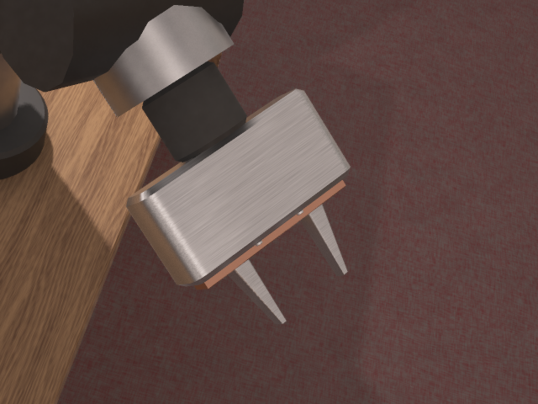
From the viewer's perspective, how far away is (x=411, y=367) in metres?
1.872

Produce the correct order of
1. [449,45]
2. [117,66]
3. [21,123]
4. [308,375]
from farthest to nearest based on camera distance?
[449,45], [308,375], [21,123], [117,66]

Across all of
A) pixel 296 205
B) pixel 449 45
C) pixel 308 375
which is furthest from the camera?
pixel 449 45

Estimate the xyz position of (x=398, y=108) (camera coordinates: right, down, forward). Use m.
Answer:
(0.300, -0.218, 2.415)

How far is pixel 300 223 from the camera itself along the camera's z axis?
205.5 cm

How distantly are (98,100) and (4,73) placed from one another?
0.581ft

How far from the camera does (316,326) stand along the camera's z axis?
6.165ft

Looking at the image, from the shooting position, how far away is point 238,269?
620mm

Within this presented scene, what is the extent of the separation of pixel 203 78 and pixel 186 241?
3.77 inches

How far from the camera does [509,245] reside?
2182mm

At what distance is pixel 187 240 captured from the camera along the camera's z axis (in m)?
0.596

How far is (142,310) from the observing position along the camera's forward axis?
179.6cm

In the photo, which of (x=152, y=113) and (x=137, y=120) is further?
(x=137, y=120)

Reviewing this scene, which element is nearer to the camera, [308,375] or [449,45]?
[308,375]

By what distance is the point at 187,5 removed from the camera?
0.593m

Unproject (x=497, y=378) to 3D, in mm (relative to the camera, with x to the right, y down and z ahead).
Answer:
(420, 324, 1910)

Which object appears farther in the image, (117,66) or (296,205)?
(296,205)

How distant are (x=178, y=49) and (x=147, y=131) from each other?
18.96 inches

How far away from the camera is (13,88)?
0.930 meters

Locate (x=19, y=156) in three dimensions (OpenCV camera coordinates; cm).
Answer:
(-22.8, -4.2, 94.8)

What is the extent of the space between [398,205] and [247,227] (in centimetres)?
158.6

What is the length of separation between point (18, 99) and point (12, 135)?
3.4 centimetres

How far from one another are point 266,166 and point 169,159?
147.2cm
